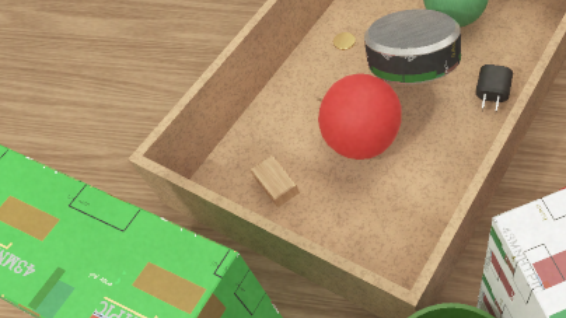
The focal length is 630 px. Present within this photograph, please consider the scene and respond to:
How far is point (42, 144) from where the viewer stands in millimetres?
660

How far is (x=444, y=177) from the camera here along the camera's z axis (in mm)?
546

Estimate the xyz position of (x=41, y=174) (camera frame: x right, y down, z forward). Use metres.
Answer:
(-0.124, 0.009, 0.360)

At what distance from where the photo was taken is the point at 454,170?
54.7cm

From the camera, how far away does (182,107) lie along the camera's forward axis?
55.2cm

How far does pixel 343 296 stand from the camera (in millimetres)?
505

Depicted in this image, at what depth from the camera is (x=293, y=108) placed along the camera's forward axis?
2.034ft

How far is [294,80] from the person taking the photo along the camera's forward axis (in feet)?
2.094

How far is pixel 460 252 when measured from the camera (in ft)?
1.625

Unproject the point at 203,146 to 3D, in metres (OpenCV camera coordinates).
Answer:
(-0.069, -0.011, 0.598)
